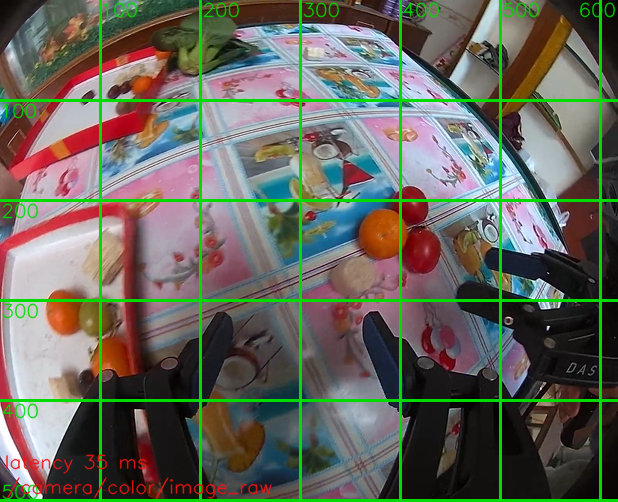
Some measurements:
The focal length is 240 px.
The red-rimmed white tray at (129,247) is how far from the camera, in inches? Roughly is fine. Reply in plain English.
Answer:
The scene depth at the red-rimmed white tray at (129,247) is 5 in.
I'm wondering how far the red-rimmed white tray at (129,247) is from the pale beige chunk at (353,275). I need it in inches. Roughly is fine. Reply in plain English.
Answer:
The vector from the pale beige chunk at (353,275) to the red-rimmed white tray at (129,247) has a length of 6 in.
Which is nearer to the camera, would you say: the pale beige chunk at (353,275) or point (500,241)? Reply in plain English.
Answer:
Checking the pale beige chunk at (353,275) against point (500,241), the one with less depth is the pale beige chunk at (353,275).
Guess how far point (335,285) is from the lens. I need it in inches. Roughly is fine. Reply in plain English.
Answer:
The camera is separated from point (335,285) by 6 in.
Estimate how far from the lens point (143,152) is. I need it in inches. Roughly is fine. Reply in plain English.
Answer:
The distance from the camera to point (143,152) comes out to 8 in.
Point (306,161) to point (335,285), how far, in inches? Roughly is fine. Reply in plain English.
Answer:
The straight-line distance between point (306,161) and point (335,285) is 4 in.
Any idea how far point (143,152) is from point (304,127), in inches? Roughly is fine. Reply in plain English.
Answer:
Point (143,152) and point (304,127) are 7 in apart.
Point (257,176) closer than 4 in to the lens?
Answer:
no
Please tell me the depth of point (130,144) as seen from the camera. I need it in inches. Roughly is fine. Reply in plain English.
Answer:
Point (130,144) lies at roughly 8 in from the camera.
